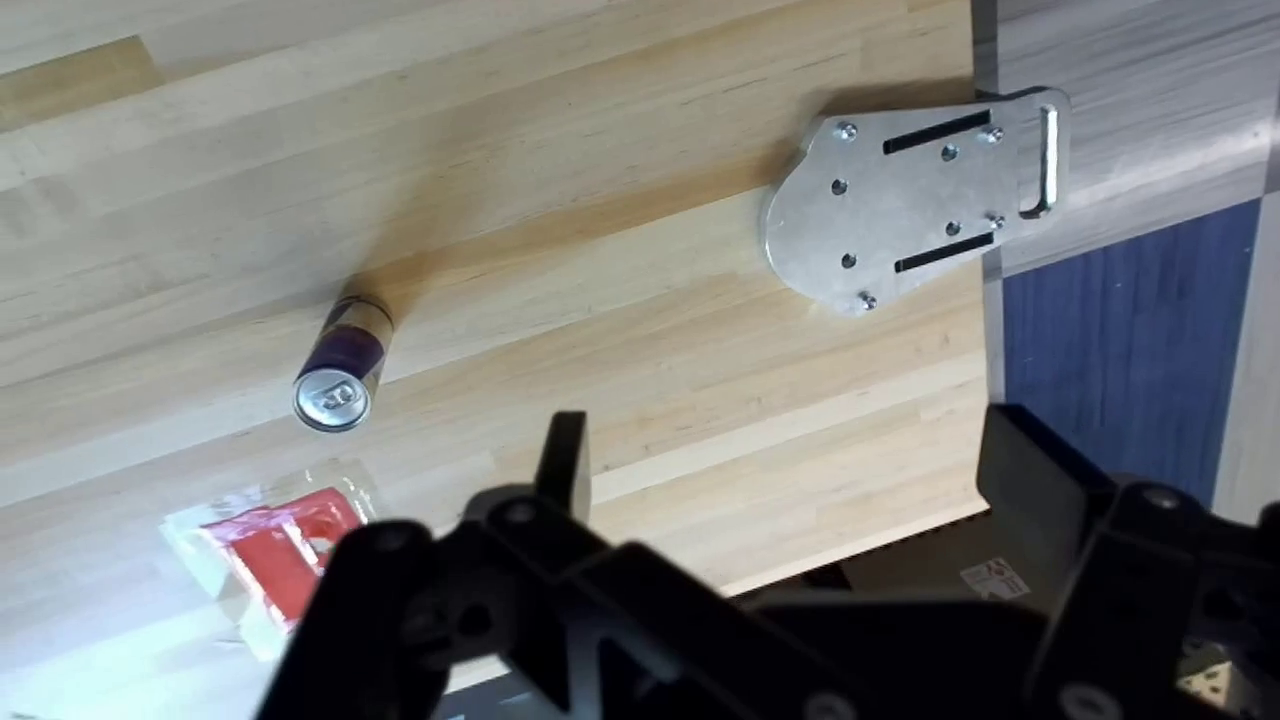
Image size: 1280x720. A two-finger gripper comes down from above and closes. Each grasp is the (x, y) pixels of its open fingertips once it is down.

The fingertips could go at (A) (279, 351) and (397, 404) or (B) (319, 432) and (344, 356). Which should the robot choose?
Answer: A

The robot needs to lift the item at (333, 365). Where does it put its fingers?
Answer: [[287, 364], [388, 396]]

